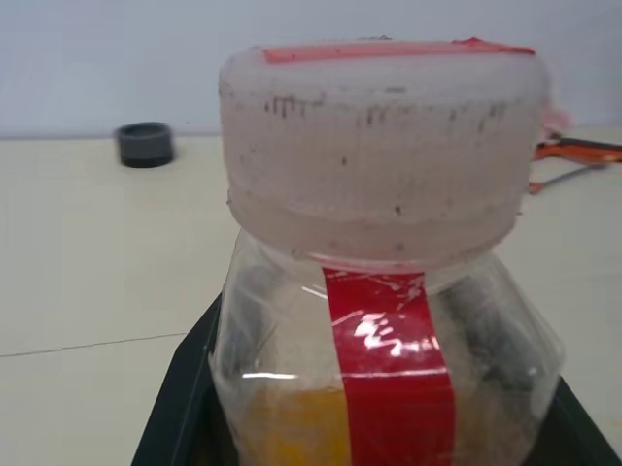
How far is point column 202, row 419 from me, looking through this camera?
It's roughly 60 mm from the lens.

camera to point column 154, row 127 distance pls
About 469 mm.

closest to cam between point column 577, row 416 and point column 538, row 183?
The closer one is point column 577, row 416.

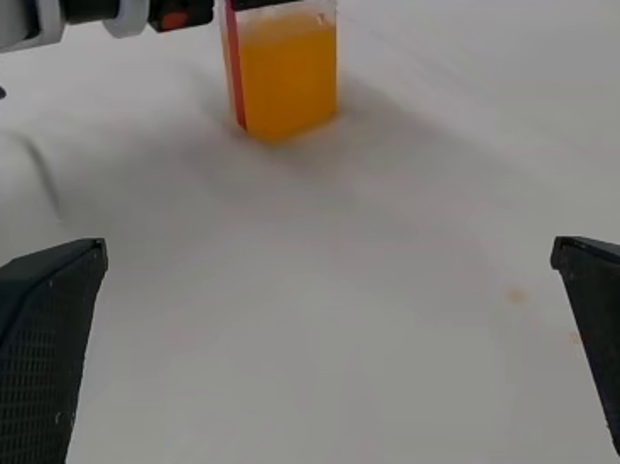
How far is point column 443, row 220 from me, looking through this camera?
It's roughly 307 mm from the lens.

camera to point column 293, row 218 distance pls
About 312 mm.

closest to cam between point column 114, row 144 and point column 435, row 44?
The closer one is point column 114, row 144.

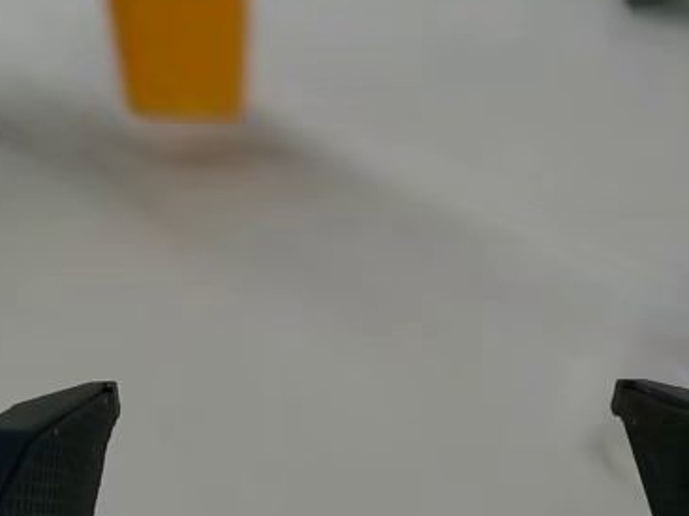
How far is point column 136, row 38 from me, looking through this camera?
It's roughly 324 mm from the lens.

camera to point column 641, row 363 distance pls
About 272 mm.

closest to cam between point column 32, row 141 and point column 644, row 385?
The closer one is point column 644, row 385.

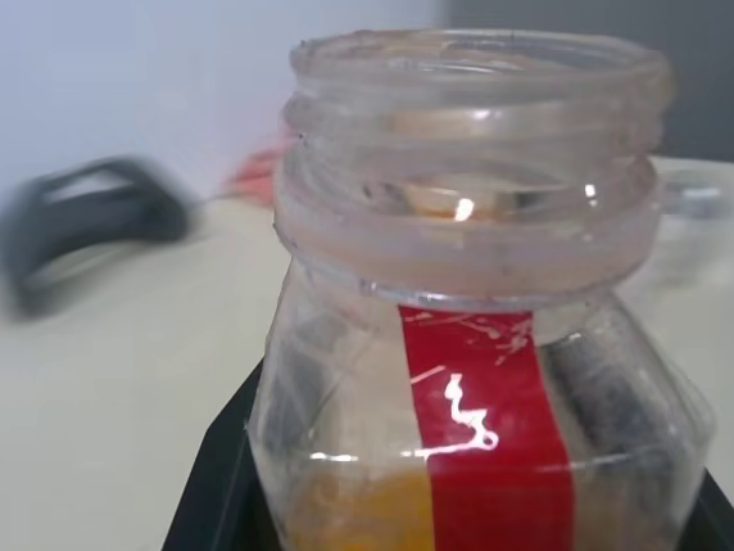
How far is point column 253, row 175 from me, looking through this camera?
It's roughly 606 mm from the lens.

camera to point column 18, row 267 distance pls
About 377 mm.

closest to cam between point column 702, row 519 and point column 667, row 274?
The closer one is point column 702, row 519.

